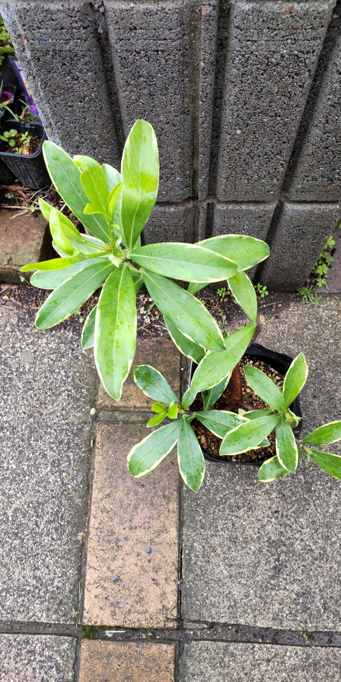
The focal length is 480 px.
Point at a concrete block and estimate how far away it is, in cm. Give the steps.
Pixel: (132, 537)
Opposite edges: (130, 424), (134, 627)
Apparent size = √((134 − 130)² + (627 − 424)²) = 203 px
Physical size ≈ 21.3 cm
Distance = focal length × physical size ÷ apparent size = 480 × 21.3 ÷ 203 = 50.4 cm
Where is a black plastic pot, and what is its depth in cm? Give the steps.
Pixel: (278, 366)
Opposite edges: (240, 463), (274, 351)
Apparent size = √((274 − 240)² + (463 − 351)²) = 117 px
Physical size ≈ 11.8 cm
Distance = focal length × physical size ÷ apparent size = 480 × 11.8 ÷ 117 = 48.4 cm
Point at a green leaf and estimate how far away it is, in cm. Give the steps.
Pixel: (116, 330)
Opposite edges: (112, 397), (120, 266)
Apparent size = √((120 − 112)² + (397 − 266)²) = 131 px
Physical size ≈ 8.4 cm
Distance = focal length × physical size ÷ apparent size = 480 × 8.4 ÷ 131 = 30.8 cm
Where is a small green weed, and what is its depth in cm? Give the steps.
Pixel: (323, 263)
Opposite edges: (317, 286), (331, 235)
Apparent size = √((331 − 317)² + (286 − 235)²) = 53 px
Physical size ≈ 6.5 cm
Distance = focal length × physical size ÷ apparent size = 480 × 6.5 ÷ 53 = 58.9 cm
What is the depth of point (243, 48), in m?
0.339
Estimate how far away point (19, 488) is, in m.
0.529
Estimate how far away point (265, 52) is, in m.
0.340
